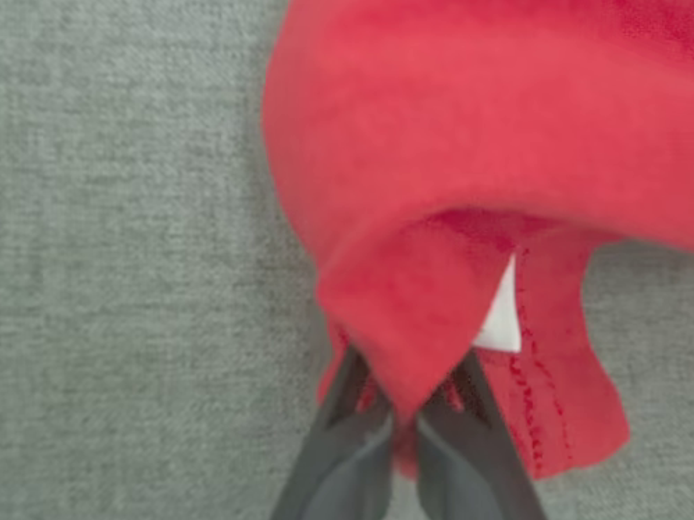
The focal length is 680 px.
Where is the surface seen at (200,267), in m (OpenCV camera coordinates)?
(-0.022, 0.001, 0.105)

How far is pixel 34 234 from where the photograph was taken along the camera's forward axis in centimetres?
10.1

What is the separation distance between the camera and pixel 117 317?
10.2 centimetres

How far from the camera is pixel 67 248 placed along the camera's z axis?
0.333 feet

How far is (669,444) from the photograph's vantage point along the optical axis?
0.12 metres

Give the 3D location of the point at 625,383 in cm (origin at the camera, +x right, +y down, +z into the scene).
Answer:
(4.9, 2.2, 11.9)

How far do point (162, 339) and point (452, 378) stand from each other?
0.04 metres

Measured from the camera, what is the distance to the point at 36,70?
0.10 metres

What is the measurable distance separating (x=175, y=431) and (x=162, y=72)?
0.180ft

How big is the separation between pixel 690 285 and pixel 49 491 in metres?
0.11

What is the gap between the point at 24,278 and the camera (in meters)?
0.10

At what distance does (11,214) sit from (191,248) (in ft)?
0.08

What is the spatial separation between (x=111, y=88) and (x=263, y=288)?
0.126ft

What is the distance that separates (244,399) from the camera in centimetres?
10.4

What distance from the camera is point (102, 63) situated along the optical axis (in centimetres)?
10.6

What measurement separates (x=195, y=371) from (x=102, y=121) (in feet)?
0.13

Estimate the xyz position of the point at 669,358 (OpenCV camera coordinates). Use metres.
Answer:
(0.059, 0.018, 0.121)

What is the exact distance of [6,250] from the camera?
10.0cm
